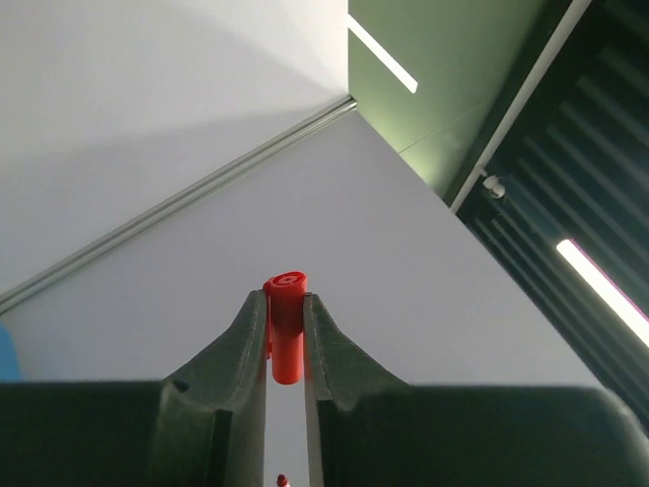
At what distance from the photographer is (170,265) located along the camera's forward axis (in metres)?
0.945

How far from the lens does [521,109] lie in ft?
10.520

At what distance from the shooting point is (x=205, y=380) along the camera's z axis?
75 mm

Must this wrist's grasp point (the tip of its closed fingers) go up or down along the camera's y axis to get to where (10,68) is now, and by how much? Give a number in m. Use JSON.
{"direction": "up", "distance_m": 0.254}

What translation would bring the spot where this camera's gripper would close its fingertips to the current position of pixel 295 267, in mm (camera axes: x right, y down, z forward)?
(-52, 31, 799)

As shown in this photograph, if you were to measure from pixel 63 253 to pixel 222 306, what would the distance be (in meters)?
0.370

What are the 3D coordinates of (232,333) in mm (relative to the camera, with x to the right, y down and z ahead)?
(-22, 22, 104)

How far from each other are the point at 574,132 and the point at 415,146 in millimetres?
1018

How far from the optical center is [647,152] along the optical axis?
8.656 feet

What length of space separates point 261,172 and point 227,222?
0.148 meters

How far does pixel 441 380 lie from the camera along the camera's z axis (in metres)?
0.858

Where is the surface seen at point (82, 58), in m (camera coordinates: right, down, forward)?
(-0.347, -0.266, 0.601)

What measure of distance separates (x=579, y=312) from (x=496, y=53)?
2128 millimetres

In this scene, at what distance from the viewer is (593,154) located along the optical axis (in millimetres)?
2927

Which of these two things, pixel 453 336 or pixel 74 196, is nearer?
pixel 74 196

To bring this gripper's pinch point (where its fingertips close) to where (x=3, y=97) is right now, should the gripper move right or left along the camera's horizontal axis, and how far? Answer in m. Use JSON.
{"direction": "left", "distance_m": 0.434}

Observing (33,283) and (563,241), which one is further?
(563,241)

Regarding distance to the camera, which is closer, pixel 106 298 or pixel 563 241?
pixel 106 298

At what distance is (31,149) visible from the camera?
66.4cm

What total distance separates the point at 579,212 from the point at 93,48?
3.360 meters

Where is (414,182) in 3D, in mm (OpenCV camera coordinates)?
(206, -143, 1032)

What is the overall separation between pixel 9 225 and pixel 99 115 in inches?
11.12

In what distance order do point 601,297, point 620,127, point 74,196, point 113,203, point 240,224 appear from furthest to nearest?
point 601,297, point 620,127, point 240,224, point 113,203, point 74,196

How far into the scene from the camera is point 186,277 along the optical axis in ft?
3.067

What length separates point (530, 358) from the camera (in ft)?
2.872

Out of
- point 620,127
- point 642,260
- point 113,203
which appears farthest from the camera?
point 642,260

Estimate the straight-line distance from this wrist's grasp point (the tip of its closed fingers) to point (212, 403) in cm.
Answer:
8.7
